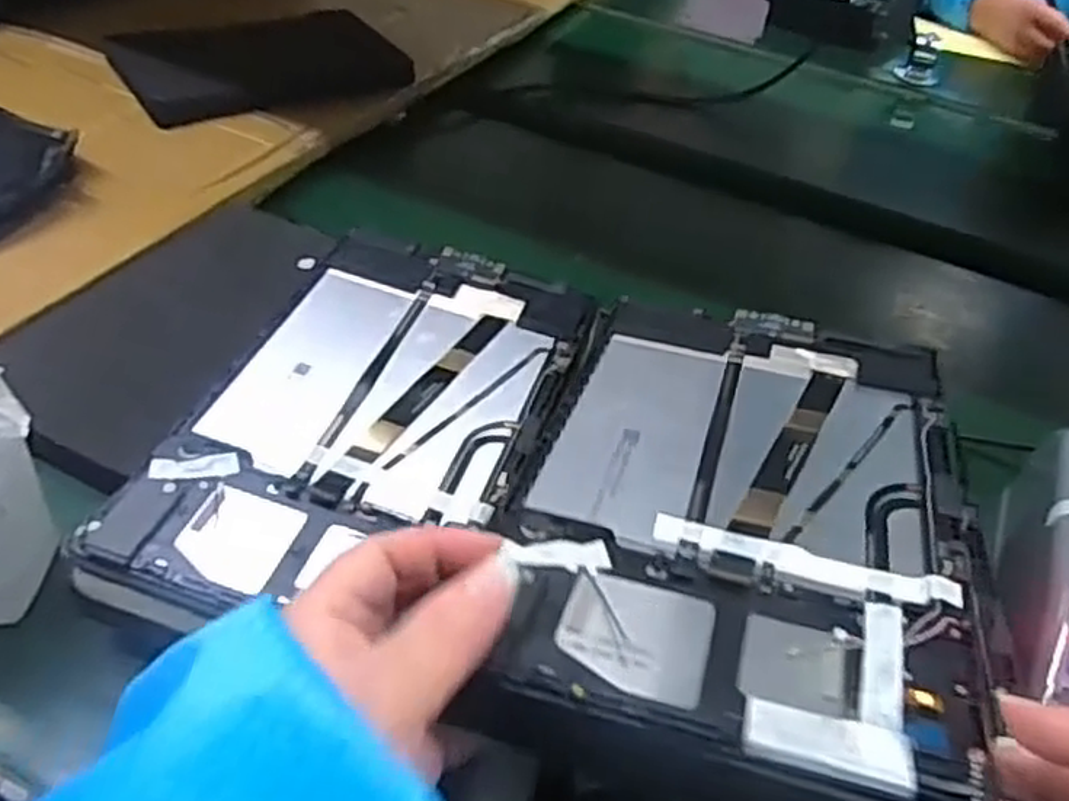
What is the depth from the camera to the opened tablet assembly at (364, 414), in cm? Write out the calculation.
Edge pixels: (505, 270), (175, 633)
Real size across the view ≈ 23.2 cm
Size in the image = √((505 − 175)² + (633 − 270)²) = 491 px
Focal length ≈ 940 px
Depth = focal length × real size / size in the image = 940 × 23.2 / 491 = 44.4 cm
